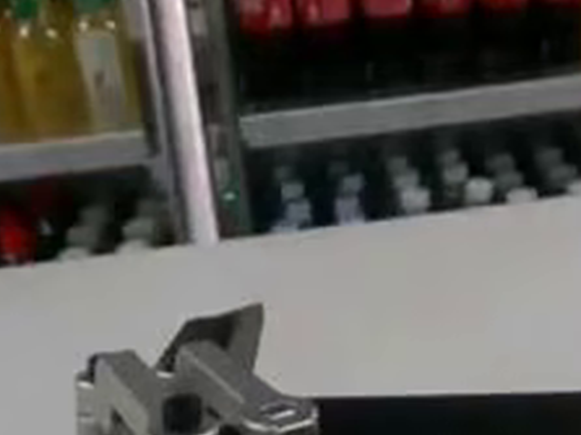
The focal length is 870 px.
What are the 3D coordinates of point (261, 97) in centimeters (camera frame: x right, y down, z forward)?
(-3.1, -14.2, 102.6)

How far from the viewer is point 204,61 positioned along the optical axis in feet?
3.09

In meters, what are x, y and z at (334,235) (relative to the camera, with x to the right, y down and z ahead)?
(0.029, 0.011, 0.543)

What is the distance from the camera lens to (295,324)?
46.0 cm

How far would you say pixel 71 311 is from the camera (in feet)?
1.65

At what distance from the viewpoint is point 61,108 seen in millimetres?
1025

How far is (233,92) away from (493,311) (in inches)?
23.50

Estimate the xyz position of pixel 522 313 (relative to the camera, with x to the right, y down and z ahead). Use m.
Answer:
(0.119, 0.049, 0.437)

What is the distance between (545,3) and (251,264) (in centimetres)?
62.9

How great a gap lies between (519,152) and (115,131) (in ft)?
1.85

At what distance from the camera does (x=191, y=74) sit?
868 millimetres

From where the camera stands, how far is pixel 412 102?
0.99m

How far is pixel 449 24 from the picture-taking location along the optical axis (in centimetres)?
98.8

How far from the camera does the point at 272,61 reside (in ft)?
3.30

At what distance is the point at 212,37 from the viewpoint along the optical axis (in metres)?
0.96

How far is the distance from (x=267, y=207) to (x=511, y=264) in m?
0.75

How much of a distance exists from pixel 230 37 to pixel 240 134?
0.366 ft
